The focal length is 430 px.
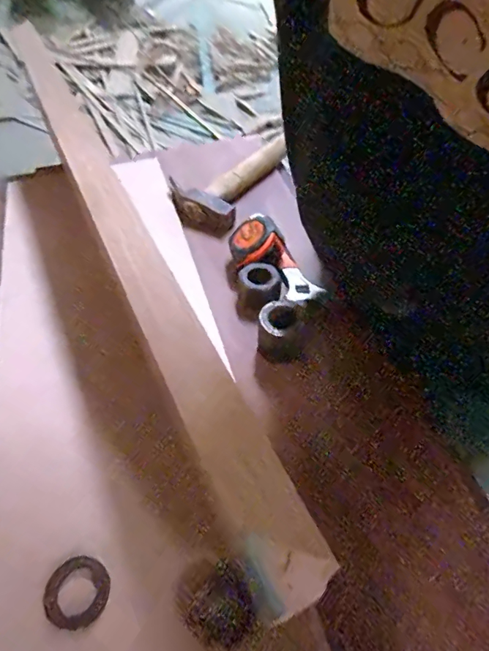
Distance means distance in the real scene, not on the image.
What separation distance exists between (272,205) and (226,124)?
216.5 cm

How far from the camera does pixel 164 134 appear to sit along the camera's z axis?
2379mm

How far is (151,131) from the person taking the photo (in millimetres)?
2406

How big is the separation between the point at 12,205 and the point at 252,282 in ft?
1.405

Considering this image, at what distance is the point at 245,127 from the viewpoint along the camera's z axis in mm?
2692

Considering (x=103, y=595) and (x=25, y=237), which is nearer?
(x=103, y=595)

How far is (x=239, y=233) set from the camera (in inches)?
20.84

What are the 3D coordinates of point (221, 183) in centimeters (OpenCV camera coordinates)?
(-3.3, -20.5, 62.3)

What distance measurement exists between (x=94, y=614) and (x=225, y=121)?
2.721 meters

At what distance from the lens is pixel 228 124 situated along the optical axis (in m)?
2.607

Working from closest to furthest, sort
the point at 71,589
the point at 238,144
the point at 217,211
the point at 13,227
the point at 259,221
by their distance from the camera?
the point at 71,589 → the point at 259,221 → the point at 217,211 → the point at 13,227 → the point at 238,144

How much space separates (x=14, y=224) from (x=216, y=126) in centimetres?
214.4

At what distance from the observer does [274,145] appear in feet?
2.217

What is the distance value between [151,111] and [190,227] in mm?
2333

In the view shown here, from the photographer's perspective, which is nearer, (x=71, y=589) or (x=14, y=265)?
(x=71, y=589)

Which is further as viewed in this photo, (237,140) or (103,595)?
(237,140)

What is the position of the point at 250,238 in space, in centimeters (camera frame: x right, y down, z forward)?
(0.7, -10.4, 51.9)

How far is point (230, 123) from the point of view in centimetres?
260.9

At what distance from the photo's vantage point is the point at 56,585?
1.040 feet

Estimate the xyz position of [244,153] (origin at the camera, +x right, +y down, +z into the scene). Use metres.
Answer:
(-0.002, -1.029, 2.595)

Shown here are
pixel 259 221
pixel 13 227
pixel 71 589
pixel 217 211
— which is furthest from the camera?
pixel 13 227

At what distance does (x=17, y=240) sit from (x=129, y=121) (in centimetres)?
223.4

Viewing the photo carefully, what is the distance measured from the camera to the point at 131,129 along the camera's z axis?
249.6 cm
